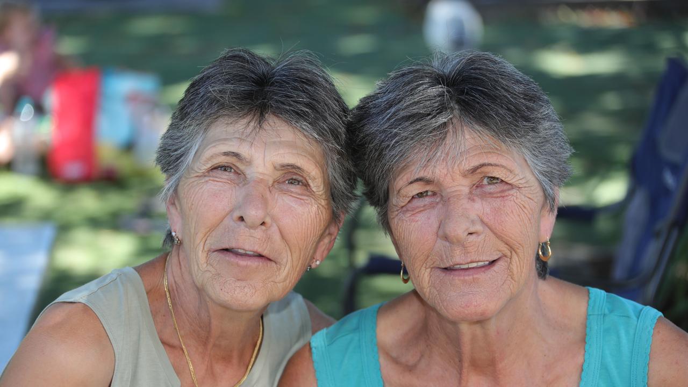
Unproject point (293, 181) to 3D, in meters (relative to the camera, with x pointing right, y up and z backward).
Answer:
(-0.16, 0.04, -2.43)

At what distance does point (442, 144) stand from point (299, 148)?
1.41 feet

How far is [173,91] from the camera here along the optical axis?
28.9 ft

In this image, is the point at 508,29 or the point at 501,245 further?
the point at 508,29

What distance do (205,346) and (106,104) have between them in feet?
15.7

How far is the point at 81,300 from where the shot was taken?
7.79 ft

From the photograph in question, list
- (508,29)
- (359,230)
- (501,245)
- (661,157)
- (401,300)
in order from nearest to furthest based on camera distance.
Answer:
1. (501,245)
2. (401,300)
3. (661,157)
4. (359,230)
5. (508,29)

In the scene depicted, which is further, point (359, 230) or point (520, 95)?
point (359, 230)

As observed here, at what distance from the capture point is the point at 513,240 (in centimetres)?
227

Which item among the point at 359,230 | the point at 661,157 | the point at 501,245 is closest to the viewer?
the point at 501,245

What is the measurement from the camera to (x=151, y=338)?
246cm

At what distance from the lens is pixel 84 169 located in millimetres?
6691

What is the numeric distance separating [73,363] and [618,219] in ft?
15.0

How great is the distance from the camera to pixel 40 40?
7438mm

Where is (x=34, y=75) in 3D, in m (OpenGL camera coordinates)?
(-2.85, 1.09, -7.30)

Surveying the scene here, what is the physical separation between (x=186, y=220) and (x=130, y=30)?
9.89 m

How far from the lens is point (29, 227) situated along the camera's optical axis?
5.86m

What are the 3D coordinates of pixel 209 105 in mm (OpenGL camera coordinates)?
(-413, 270, -2432)

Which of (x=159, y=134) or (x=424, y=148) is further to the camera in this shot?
(x=159, y=134)

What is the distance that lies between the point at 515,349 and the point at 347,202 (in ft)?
2.29

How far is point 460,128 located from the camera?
228cm

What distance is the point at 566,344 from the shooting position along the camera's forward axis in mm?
2430

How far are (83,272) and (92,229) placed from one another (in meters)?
0.74
